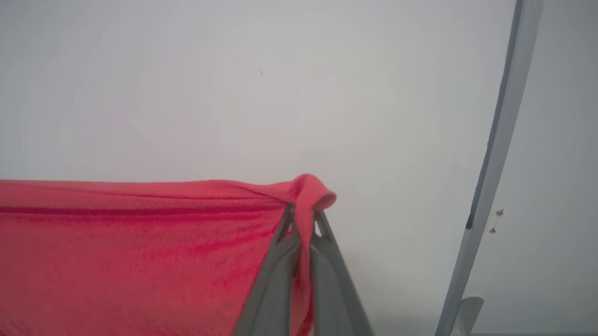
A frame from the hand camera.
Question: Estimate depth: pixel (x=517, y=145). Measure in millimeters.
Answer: around 303 millimeters

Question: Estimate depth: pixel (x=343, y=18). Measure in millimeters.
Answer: around 284 millimeters

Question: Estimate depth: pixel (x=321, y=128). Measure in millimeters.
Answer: around 319 millimeters

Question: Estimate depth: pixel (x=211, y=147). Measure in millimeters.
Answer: around 336 millimeters

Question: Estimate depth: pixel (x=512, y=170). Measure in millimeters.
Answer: around 320 millimeters

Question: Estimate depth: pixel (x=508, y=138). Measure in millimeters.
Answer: around 294 millimeters

